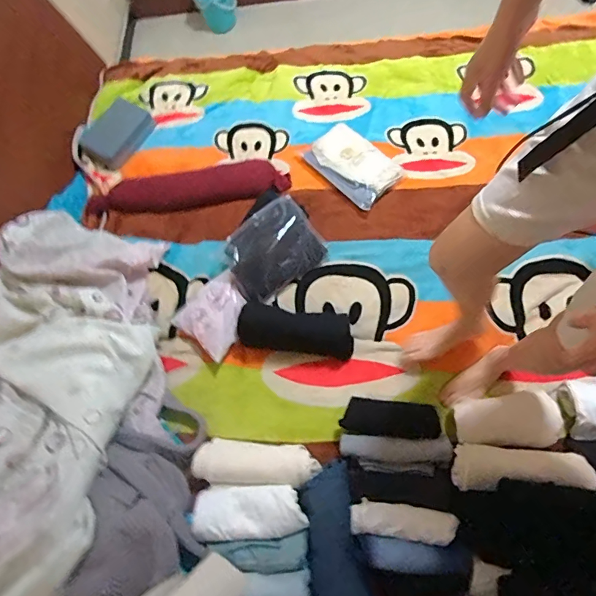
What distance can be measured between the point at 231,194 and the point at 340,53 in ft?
2.468

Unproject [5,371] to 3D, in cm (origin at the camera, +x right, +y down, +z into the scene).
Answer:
(-64.2, 16.2, 95.0)

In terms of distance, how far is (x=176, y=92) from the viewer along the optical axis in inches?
61.87

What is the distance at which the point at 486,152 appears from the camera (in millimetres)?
1374

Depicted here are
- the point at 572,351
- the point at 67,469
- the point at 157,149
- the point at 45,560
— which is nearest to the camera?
the point at 572,351

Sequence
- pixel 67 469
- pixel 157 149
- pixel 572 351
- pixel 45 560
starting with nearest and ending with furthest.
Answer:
1. pixel 572 351
2. pixel 45 560
3. pixel 67 469
4. pixel 157 149

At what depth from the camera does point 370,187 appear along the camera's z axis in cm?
131.9

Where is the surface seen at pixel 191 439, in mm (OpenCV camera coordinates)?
(-263, 349, 1067)

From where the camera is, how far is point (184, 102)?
156.1cm

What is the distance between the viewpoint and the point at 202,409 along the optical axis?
1.116 metres

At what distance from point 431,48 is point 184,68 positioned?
0.931 meters

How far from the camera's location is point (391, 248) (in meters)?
1.263

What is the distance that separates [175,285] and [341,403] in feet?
1.875

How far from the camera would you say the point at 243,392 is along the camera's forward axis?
1137mm

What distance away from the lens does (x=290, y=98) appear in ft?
5.040

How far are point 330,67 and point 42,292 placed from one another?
124.0cm

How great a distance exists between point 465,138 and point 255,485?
4.043ft

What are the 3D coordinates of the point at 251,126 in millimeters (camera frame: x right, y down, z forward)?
(-159, -589, 1485)

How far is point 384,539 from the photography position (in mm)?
946

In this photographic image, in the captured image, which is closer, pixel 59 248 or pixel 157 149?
pixel 59 248

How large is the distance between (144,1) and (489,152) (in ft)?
6.770

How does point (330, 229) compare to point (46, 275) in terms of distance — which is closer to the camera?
point (46, 275)

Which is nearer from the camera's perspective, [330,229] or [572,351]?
[572,351]
